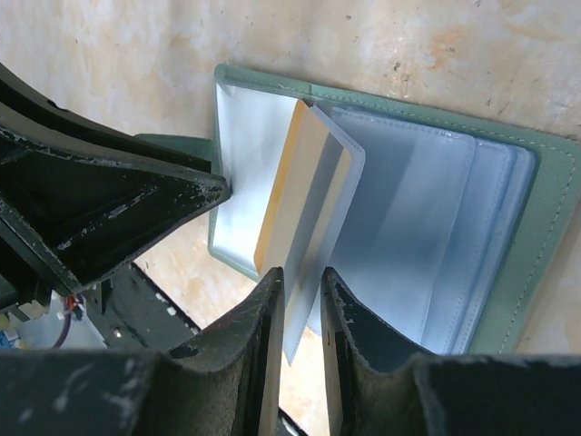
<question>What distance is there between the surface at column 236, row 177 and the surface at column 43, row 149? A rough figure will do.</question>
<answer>9 cm.</answer>
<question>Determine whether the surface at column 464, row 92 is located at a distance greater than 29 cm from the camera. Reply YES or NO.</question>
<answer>NO.</answer>
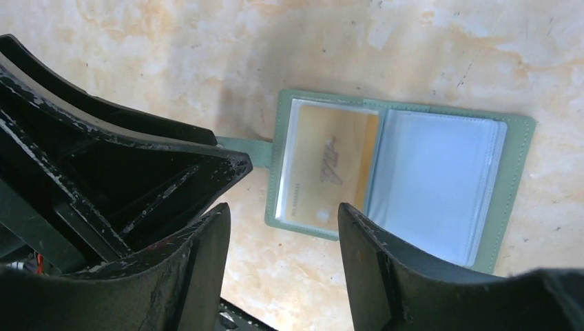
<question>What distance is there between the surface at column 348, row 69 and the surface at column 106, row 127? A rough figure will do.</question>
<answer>15 cm.</answer>
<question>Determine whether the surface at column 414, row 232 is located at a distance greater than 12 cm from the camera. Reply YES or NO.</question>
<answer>YES.</answer>
